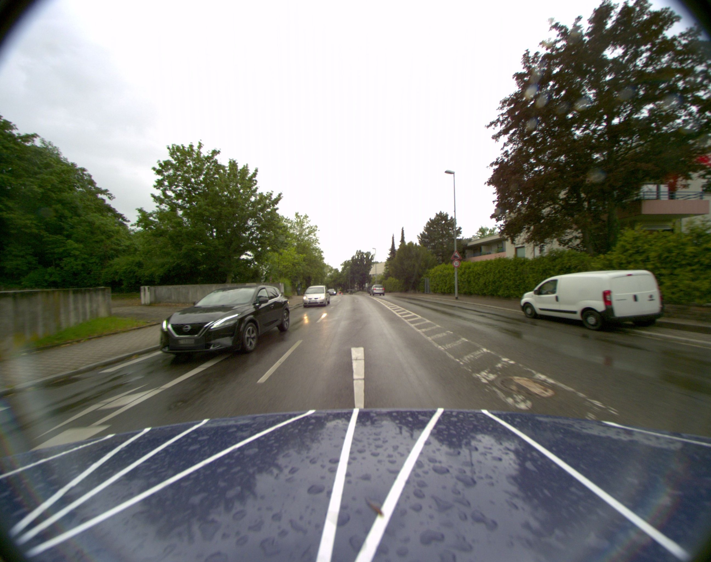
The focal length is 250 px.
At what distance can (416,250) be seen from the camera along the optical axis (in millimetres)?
35009

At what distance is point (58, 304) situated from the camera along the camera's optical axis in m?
7.19

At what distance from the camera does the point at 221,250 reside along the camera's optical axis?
20.2 meters

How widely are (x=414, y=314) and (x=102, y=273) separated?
28516 mm

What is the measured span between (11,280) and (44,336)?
25.6 m

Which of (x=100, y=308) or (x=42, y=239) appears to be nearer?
(x=100, y=308)

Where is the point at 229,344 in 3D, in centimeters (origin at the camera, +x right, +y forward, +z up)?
(-267, 524, -127)

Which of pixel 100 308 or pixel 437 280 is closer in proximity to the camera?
pixel 100 308

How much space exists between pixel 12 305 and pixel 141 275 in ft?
66.1

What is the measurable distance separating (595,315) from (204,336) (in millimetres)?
10216

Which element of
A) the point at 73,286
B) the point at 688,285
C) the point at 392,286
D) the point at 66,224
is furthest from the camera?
the point at 392,286

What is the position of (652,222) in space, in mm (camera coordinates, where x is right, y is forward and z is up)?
(18856, 15939, 3870)

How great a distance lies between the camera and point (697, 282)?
7462 mm

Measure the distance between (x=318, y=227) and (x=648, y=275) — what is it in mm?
47454

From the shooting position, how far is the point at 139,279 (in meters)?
22.7

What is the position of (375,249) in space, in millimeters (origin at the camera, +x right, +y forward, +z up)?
(4167, 56013, 7794)

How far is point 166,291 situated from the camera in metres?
17.2

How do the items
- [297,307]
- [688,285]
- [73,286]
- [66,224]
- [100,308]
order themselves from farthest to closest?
1. [66,224]
2. [73,286]
3. [297,307]
4. [100,308]
5. [688,285]

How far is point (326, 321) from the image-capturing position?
1098 centimetres

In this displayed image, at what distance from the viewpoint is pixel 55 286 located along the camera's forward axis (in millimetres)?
21954

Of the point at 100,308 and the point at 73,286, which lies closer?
the point at 100,308

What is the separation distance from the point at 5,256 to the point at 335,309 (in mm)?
28301

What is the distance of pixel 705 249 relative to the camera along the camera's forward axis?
290 inches
